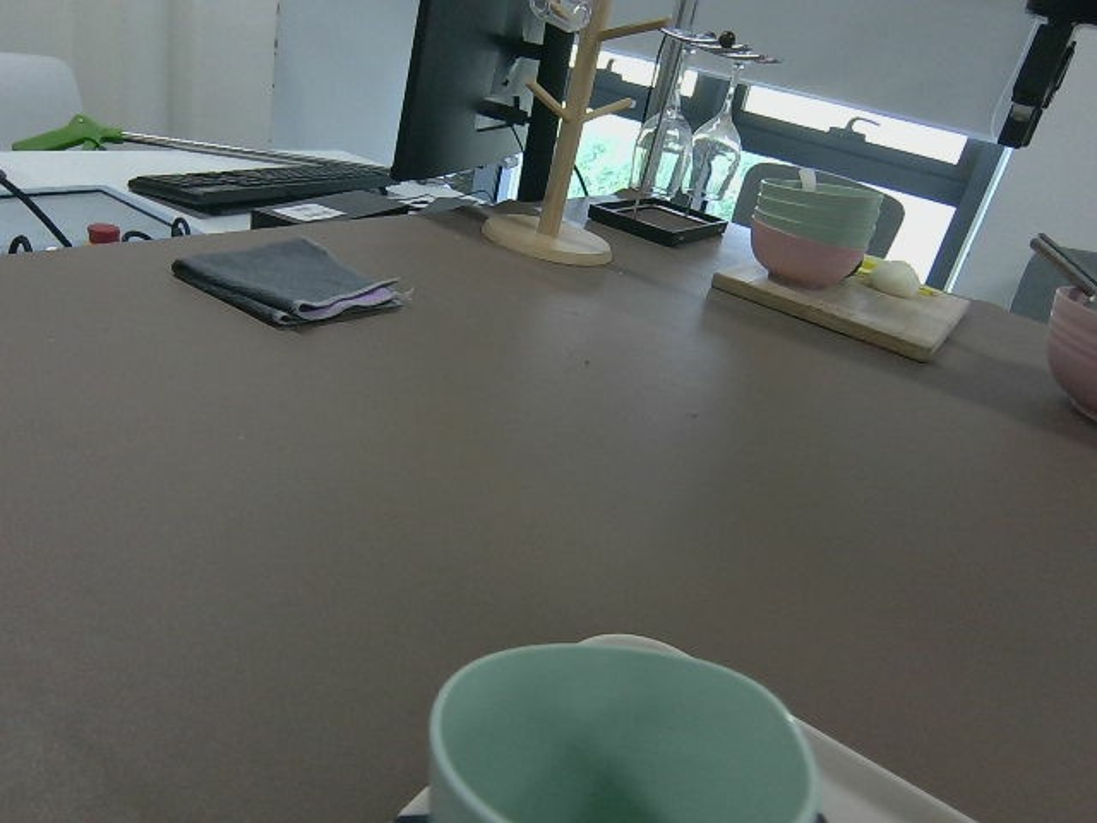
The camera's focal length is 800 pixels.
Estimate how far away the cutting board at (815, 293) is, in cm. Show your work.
Real span ≈ 24.4 cm
Endpoints: (729, 269), (950, 332)
Apparent span = √((950 - 729)² + (332 - 269)²) = 230 px
Distance from the camera = focal length · real span / apparent span = 800 · 24.4 / 230 = 84.9 cm
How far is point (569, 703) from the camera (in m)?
0.174
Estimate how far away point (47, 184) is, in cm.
104.2
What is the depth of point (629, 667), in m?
0.174
